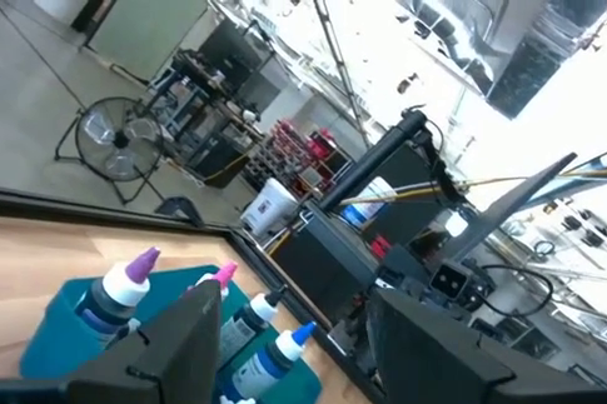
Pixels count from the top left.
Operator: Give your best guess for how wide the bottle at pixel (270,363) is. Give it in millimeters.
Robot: About 32 mm, judging by the image.
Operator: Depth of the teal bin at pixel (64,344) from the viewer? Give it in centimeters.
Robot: Roughly 26.0 cm from the viewpoint.
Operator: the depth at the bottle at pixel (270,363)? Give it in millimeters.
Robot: The depth is 396 mm.
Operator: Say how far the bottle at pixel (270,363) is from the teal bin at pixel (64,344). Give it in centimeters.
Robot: It comes to 20.1 cm.
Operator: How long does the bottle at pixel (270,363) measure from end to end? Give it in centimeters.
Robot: Looks like 11.1 cm.
